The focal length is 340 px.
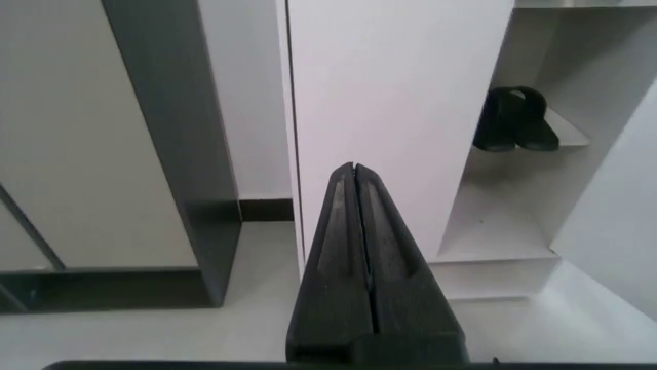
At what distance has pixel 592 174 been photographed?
52.3cm

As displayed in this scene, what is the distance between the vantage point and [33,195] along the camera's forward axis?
47.0cm

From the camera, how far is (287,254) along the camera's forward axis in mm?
763

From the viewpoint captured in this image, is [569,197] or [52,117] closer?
[52,117]

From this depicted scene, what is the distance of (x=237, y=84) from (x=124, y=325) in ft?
1.648

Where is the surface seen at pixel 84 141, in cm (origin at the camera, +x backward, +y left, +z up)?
(-42.1, 30.7, 6.0)

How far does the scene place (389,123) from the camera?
42.8 cm

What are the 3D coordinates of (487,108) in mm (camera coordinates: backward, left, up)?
(-573, -272, 137)

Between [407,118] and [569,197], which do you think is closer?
[407,118]

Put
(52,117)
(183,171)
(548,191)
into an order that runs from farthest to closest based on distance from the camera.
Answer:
1. (548,191)
2. (183,171)
3. (52,117)

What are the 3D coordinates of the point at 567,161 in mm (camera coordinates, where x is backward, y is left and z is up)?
(-582, -417, 47)

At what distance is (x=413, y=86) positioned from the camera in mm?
399

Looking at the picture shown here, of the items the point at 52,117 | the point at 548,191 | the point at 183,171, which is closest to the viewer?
the point at 52,117

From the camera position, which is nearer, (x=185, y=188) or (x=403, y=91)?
(x=403, y=91)

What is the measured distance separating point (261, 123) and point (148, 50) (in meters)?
0.306

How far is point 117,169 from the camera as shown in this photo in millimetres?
448

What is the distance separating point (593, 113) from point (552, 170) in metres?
0.125

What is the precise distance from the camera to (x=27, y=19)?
33.6 centimetres

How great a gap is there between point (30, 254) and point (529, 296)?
2.962 ft

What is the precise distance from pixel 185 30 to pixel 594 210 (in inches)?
27.51

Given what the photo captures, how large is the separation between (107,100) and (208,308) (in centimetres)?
42.9

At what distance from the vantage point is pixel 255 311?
65.0 cm

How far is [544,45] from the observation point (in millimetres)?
618
